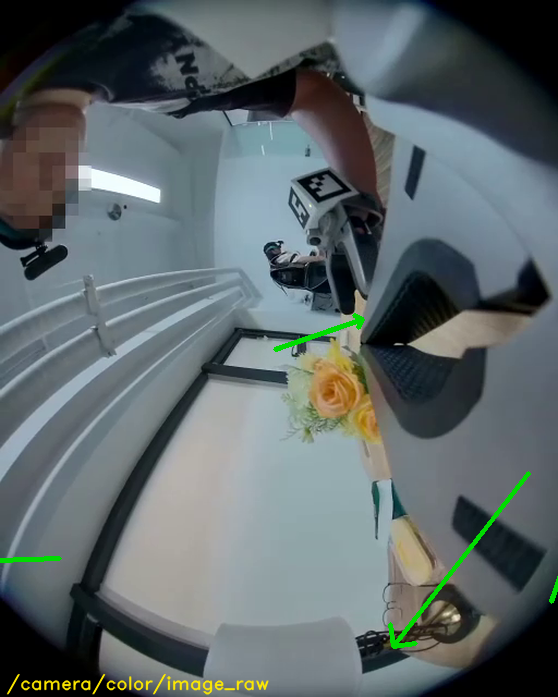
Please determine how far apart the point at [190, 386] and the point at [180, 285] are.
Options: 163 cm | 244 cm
244 cm
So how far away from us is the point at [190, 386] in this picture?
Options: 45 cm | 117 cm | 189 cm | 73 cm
117 cm
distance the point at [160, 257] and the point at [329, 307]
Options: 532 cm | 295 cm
295 cm
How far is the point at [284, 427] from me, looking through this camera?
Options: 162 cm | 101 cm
101 cm
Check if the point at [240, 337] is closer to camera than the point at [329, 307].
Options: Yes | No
Yes
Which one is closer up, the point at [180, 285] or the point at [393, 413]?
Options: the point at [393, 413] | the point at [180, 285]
the point at [393, 413]
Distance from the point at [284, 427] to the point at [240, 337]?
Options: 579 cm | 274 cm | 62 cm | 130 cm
130 cm
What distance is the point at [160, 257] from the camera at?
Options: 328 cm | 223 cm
223 cm
